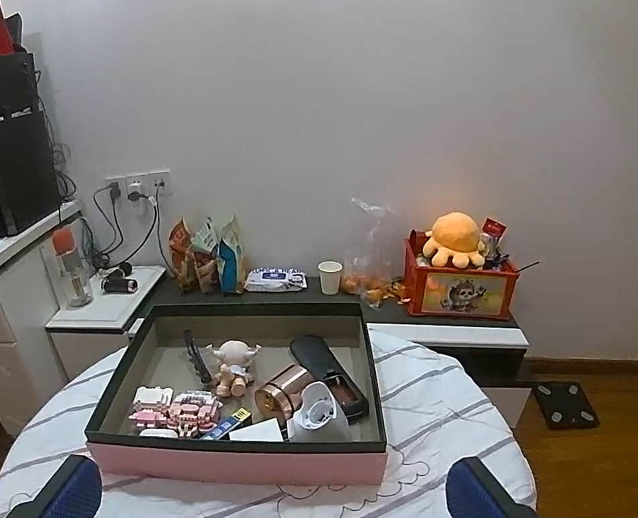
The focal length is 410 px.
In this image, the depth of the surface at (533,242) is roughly 132.2 cm.
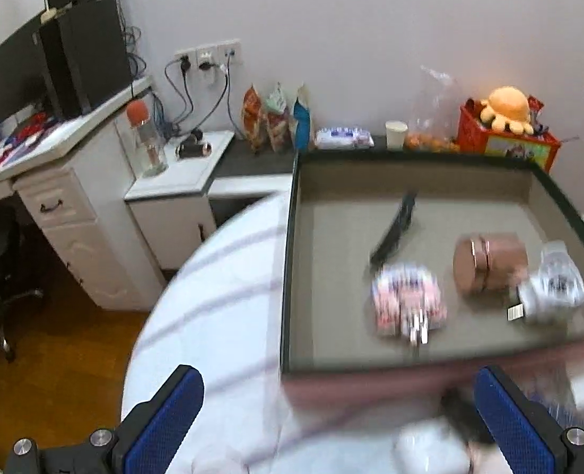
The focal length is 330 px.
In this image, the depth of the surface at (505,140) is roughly 83.7 cm.
